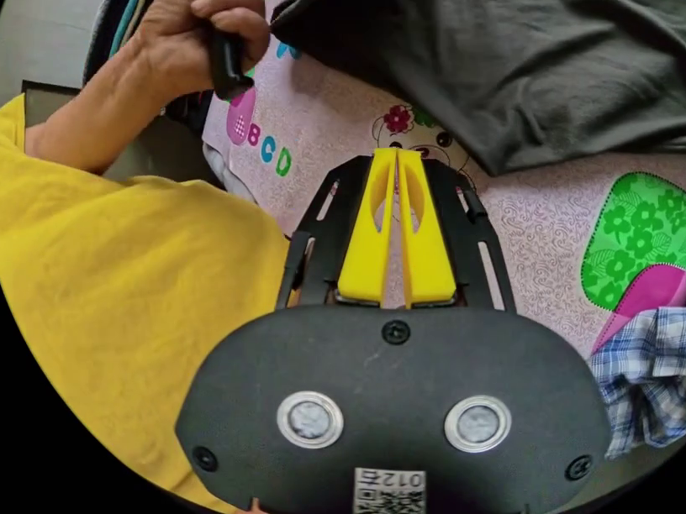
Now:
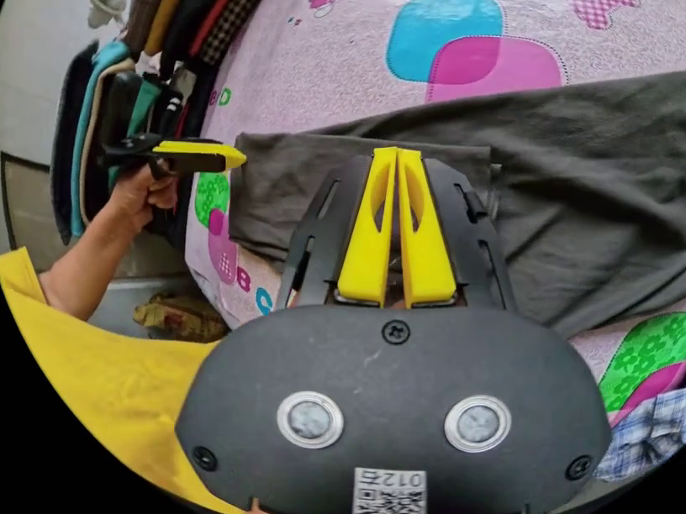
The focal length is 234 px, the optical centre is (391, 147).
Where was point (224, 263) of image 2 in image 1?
[239, 125]
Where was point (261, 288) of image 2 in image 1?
[269, 136]
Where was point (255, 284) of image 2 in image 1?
[263, 134]
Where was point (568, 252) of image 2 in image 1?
[536, 62]
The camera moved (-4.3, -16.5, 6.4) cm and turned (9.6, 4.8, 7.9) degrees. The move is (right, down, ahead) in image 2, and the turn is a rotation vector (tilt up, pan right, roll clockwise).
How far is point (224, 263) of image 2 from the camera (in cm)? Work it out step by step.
Match in image 1: (239, 125)
Lens distortion: too large to triangulate
Depth ≈ 39.1 cm
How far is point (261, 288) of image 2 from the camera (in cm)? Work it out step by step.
Match in image 1: (269, 136)
Lens distortion: too large to triangulate
Depth ≈ 33.5 cm
